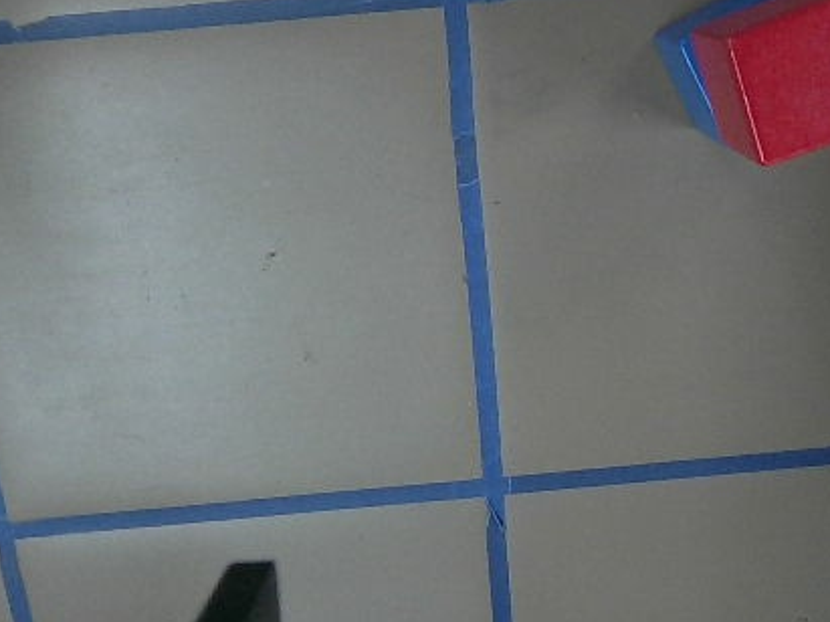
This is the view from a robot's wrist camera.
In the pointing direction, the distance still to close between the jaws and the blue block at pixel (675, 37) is 0.236 m.
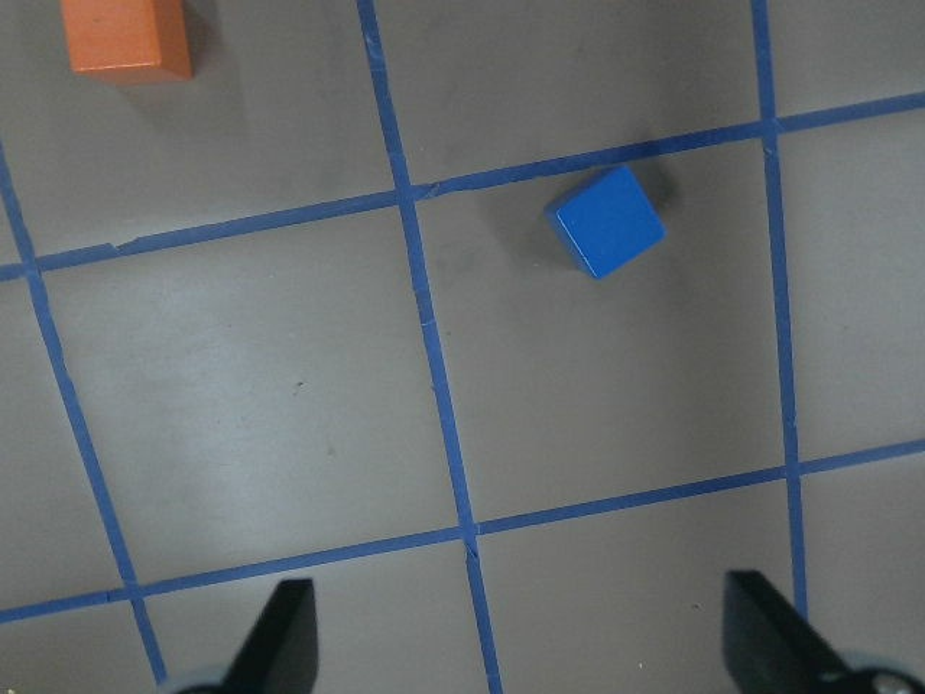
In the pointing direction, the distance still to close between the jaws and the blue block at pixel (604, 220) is 0.243 m.
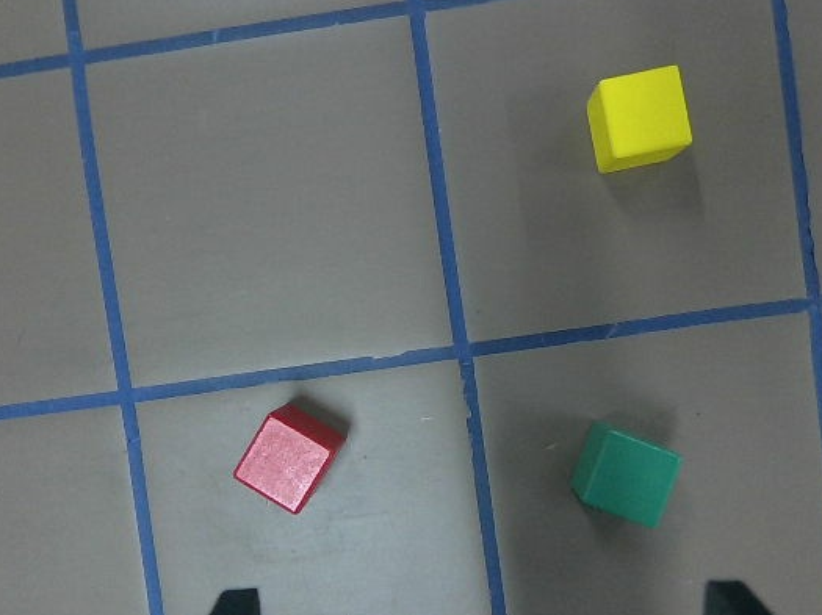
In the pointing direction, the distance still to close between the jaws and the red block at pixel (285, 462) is 0.294 m.
